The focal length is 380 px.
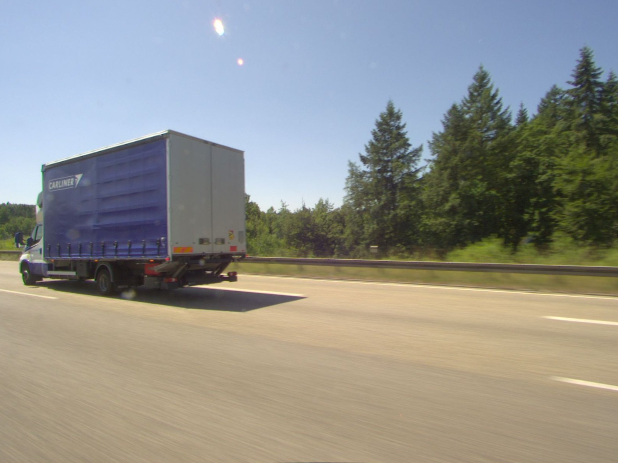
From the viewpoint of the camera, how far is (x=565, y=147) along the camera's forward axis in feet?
173

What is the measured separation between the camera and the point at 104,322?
275 inches

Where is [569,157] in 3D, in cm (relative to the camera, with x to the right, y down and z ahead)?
(2822, -767, 4050)

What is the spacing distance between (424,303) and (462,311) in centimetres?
120

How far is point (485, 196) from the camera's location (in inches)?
1731

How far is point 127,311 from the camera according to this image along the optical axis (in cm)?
801

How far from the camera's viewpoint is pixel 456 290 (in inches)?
456

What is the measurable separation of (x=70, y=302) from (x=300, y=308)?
18.4 feet

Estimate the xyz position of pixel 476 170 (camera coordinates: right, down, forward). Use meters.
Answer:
(20.42, -7.12, 45.74)

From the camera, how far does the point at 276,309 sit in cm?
825

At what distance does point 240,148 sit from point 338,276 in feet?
24.8

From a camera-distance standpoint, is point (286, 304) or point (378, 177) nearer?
point (286, 304)

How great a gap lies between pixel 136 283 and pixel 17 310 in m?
2.49

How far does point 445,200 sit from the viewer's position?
4849 cm

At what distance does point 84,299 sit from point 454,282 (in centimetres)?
1121

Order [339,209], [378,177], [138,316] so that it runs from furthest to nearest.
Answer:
[339,209]
[378,177]
[138,316]

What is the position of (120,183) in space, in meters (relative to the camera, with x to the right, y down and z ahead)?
(-4.95, -1.20, 10.13)

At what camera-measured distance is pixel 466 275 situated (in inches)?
534

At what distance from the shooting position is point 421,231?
6017cm

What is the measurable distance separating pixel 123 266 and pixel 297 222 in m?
54.0

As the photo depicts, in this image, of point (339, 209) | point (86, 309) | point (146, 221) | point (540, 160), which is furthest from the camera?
point (339, 209)

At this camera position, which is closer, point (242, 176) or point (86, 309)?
point (86, 309)

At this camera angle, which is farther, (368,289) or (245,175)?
(368,289)
